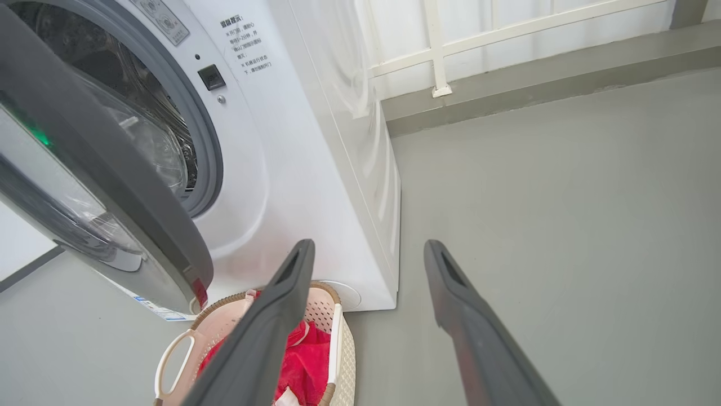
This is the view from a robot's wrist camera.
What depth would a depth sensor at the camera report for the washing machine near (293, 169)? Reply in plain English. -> As far as I can tell, the washing machine near (293, 169) is 32.6 centimeters from the camera.
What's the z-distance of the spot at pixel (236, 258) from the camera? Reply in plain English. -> The spot at pixel (236, 258) lies at roughly 45.2 centimeters from the camera.
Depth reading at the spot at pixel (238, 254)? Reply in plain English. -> From the lens, the spot at pixel (238, 254) is about 44.5 centimeters away.
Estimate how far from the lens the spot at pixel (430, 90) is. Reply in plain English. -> Looking through the camera, the spot at pixel (430, 90) is about 110.6 centimeters away.
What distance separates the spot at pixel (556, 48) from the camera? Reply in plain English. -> In camera coordinates, the spot at pixel (556, 48) has a depth of 102.3 centimeters.
